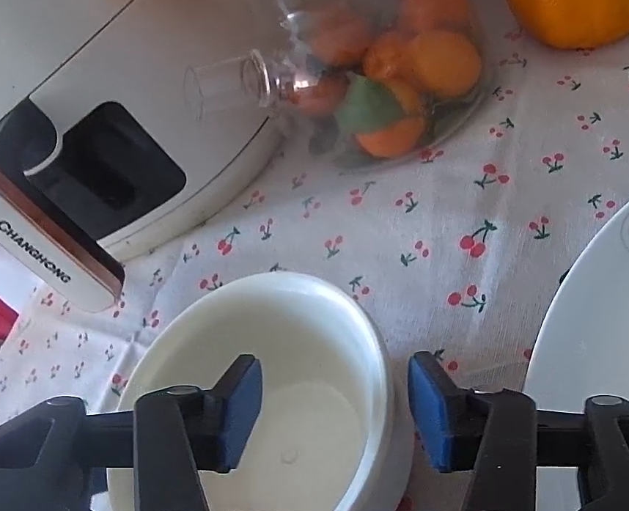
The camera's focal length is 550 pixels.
**Question:** What distance separates point <461, 174> from the camera? Round it. Write numbers in words.
**Answer:** Ten inches

**Question:** What distance separates point <277, 365> from the camera? Round it. Write numbers in words.
**Answer:** Eight inches

**Question:** What distance separates point <155, 328> from the camera? Round it. Write numbers in words.
**Answer:** Twelve inches

